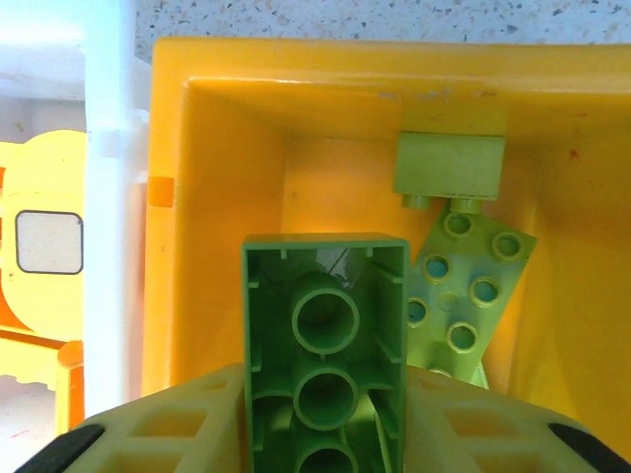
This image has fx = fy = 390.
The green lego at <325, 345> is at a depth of 3.1 inches.
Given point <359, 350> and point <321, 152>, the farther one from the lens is point <321, 152>.
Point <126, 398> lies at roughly 3.9 inches from the camera.
